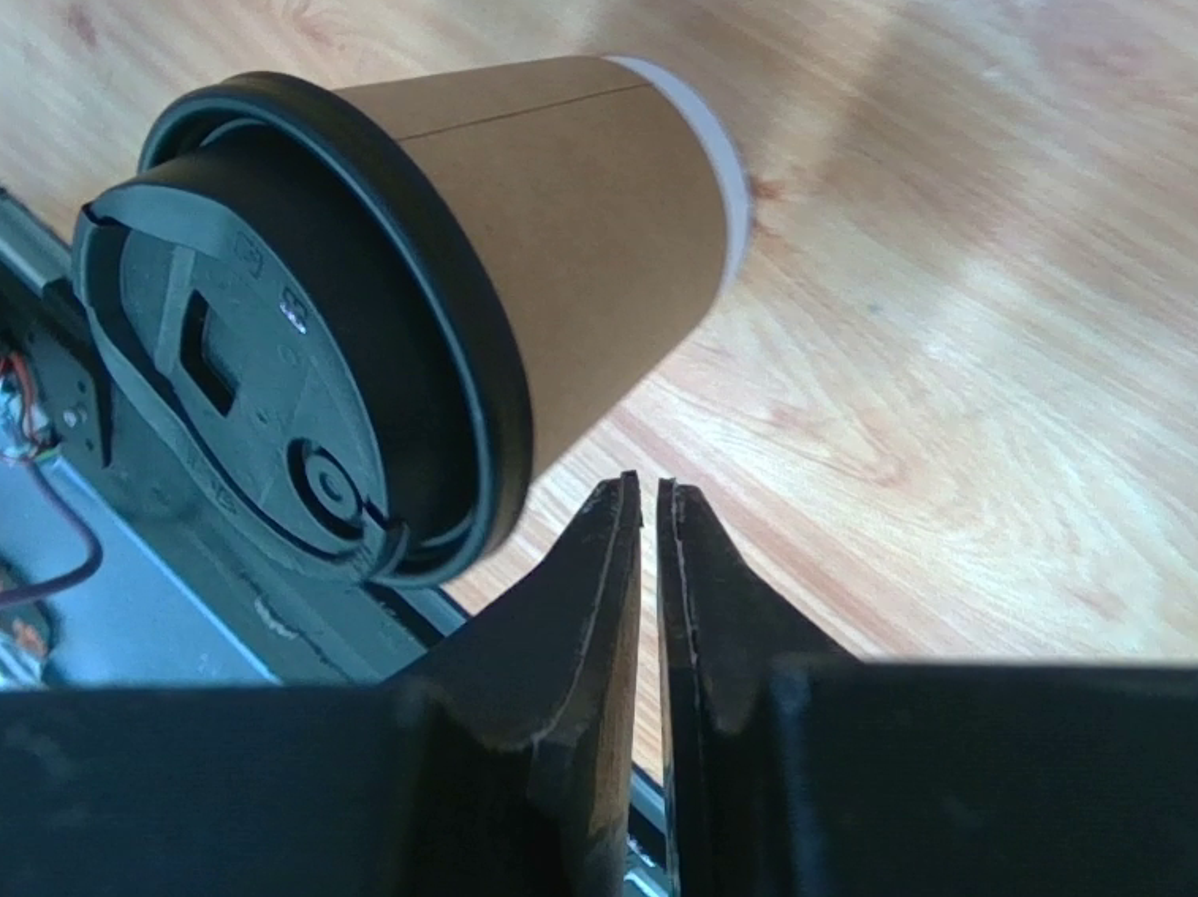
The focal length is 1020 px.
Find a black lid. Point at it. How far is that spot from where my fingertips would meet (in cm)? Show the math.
Where the fingertips would meet: pixel (644, 501), depth ≈ 14.9 cm
Black lid: pixel (285, 287), depth ≈ 13.9 cm
Forward = object depth − fingertip depth = 13.9 − 14.9 = -1.0 cm
Right of the fingertips ≈ -4.9 cm
Down from the fingertips ≈ -3.0 cm
Distance = √(forward² + right² + down²) = √((-1.0)² + (-4.9)² + (-3.0)²) = 5.8 cm
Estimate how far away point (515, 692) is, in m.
0.074
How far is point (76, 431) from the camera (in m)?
0.492
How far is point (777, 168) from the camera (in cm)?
20.6
